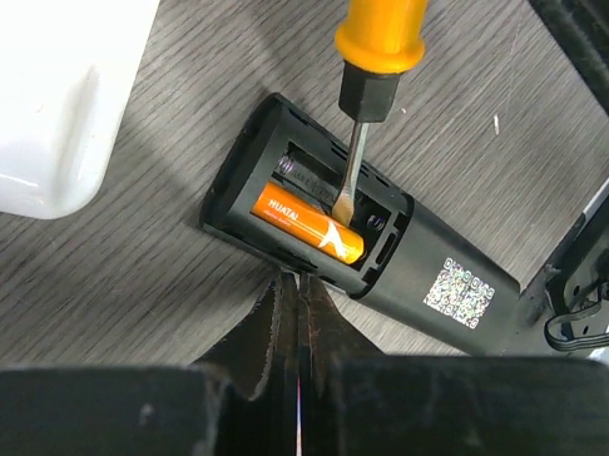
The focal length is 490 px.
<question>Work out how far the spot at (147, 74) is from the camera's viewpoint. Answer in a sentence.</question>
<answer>The spot at (147, 74) sits 4.5 inches from the camera.</answer>
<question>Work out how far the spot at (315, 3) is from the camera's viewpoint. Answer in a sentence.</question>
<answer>The spot at (315, 3) sits 5.2 inches from the camera.</answer>
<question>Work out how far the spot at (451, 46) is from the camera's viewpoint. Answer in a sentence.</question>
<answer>The spot at (451, 46) sits 6.6 inches from the camera.</answer>
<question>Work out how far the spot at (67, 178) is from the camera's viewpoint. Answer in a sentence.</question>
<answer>The spot at (67, 178) sits 3.7 inches from the camera.</answer>
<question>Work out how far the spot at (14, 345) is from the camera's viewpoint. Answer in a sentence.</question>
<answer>The spot at (14, 345) sits 4.4 inches from the camera.</answer>
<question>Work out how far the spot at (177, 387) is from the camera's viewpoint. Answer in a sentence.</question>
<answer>The spot at (177, 387) sits 1.3 inches from the camera.</answer>
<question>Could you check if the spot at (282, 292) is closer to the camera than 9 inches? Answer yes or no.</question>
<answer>yes</answer>
